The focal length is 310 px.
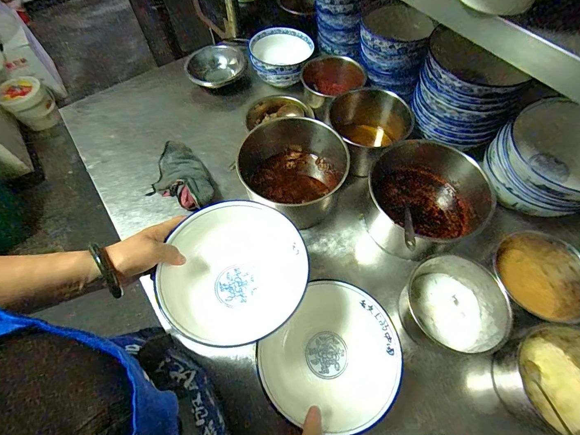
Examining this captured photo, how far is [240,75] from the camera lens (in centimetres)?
83.8

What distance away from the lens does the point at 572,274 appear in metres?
0.526

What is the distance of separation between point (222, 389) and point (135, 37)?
2365mm

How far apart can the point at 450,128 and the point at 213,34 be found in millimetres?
996

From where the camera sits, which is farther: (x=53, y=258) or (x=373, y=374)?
(x=373, y=374)

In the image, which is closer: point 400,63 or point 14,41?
point 400,63

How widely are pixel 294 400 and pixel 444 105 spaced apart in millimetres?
567

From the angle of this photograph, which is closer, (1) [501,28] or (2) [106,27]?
(1) [501,28]

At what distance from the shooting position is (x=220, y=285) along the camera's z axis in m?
0.475

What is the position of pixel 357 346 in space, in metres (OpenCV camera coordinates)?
(0.108, 0.206, 0.509)

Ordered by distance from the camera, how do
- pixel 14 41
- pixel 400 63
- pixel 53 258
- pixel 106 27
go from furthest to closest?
pixel 106 27 → pixel 14 41 → pixel 400 63 → pixel 53 258

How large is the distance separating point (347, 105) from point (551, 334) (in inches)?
21.92

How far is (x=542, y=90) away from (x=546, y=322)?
1.194 feet

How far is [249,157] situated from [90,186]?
4.701 ft

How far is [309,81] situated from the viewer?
2.546 feet

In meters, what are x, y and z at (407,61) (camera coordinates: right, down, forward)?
(0.246, -0.329, 0.638)

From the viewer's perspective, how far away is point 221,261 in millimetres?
484

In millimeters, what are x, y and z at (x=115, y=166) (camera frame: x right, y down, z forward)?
(-413, -121, 731)

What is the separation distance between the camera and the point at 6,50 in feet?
5.562

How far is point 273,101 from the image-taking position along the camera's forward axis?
767mm

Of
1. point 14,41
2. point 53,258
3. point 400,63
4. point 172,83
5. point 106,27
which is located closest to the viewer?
point 53,258

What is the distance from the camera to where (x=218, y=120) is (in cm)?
80.7

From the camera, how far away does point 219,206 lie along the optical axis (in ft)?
1.496
